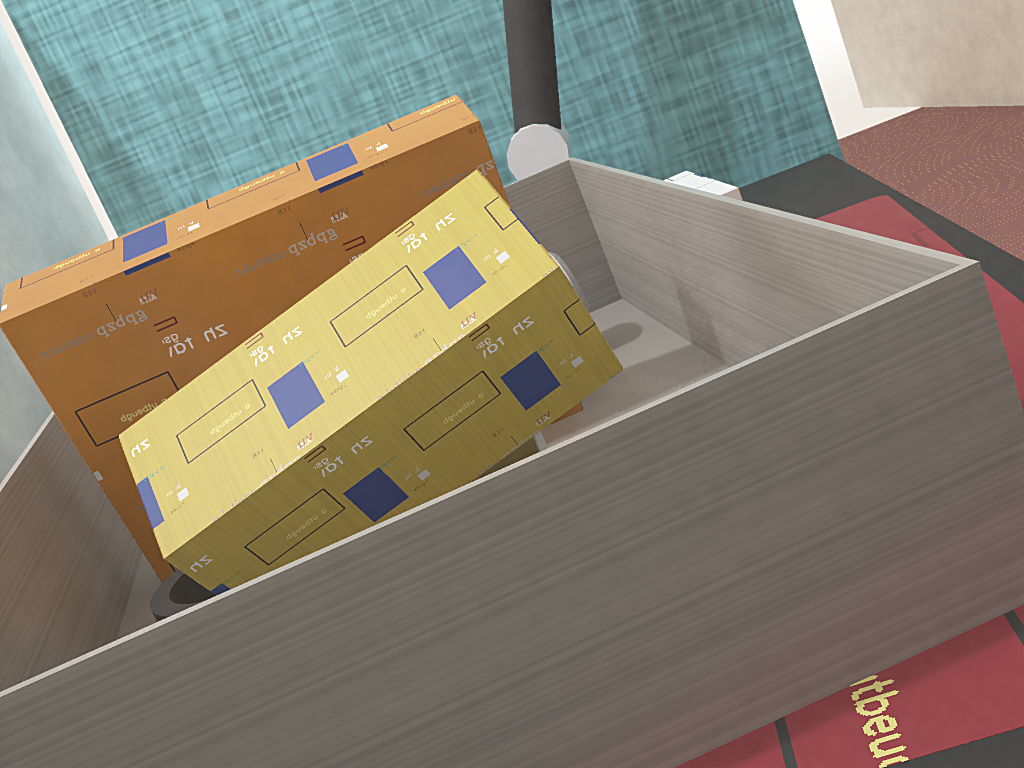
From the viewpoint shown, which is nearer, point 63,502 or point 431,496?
point 431,496

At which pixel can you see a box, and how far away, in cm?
[369, 394], 48.6 cm

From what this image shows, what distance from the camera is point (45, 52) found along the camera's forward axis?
120.9 centimetres

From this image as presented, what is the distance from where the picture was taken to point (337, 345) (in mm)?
507

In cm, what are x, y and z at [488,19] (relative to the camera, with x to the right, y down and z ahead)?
(-2.2, -33.9, 119.7)

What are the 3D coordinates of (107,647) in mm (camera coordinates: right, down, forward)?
(-123, 80, 390)

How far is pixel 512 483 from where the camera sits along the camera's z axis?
398 mm

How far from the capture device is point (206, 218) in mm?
705

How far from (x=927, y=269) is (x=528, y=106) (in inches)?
28.16

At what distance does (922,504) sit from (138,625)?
0.49m

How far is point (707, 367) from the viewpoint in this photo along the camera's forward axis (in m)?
0.78

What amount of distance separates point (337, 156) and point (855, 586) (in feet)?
1.34

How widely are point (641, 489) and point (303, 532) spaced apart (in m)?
0.16

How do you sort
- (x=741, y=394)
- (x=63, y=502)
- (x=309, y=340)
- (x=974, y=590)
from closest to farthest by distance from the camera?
(x=741, y=394), (x=974, y=590), (x=309, y=340), (x=63, y=502)

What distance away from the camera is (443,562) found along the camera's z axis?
400mm

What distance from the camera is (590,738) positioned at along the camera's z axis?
1.388 ft

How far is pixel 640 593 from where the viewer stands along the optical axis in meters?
0.41

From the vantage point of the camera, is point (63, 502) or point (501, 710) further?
point (63, 502)
